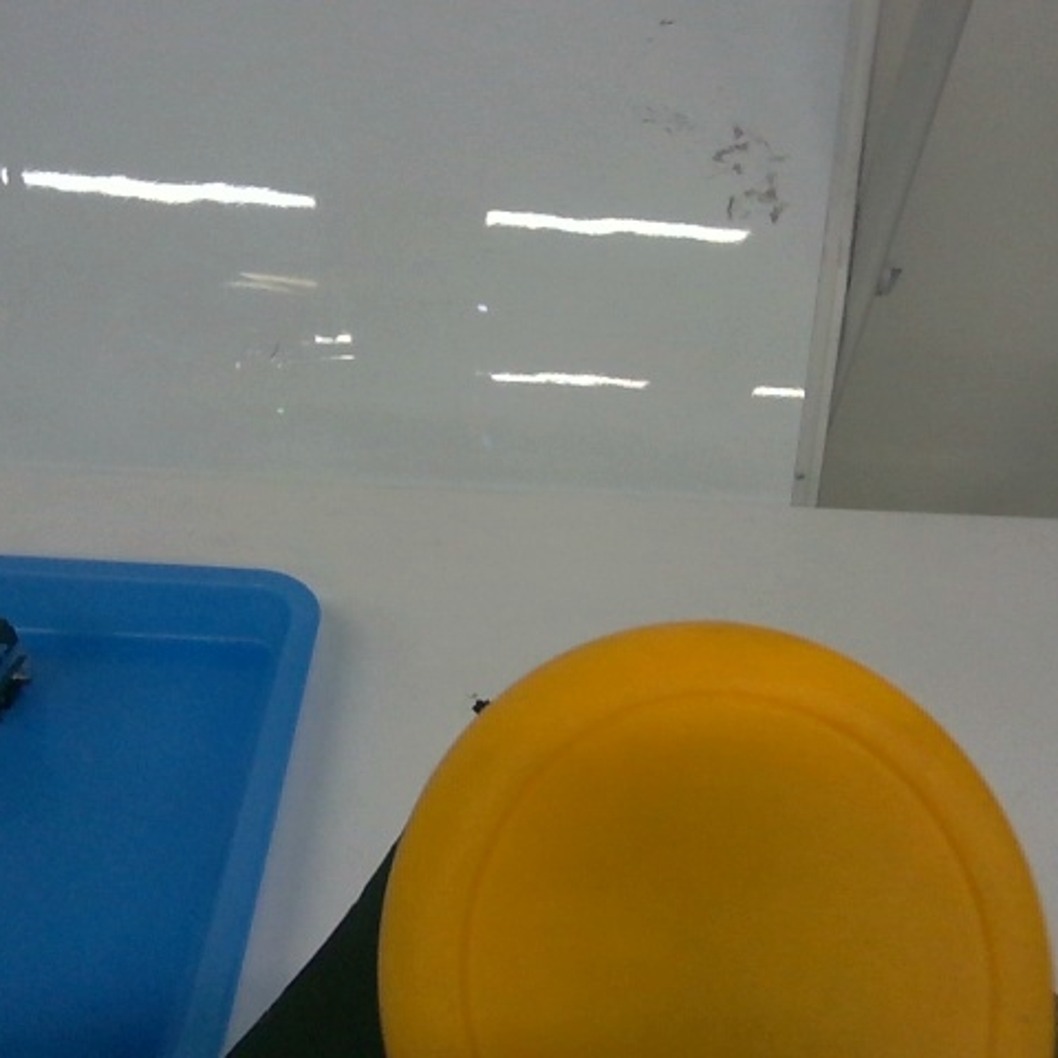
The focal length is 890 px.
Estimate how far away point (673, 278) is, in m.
0.581
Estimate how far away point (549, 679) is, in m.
0.077
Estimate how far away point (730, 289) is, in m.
0.587
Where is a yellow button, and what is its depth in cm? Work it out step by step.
Location: (699, 843)
Edges: (402, 840), (1015, 840)
Span in pixels = 1015 − 402 = 613 px
True span ≈ 5.0 cm
Depth = focal length × true span / span in pixels = 890 × 5.0 / 613 = 7.3 cm
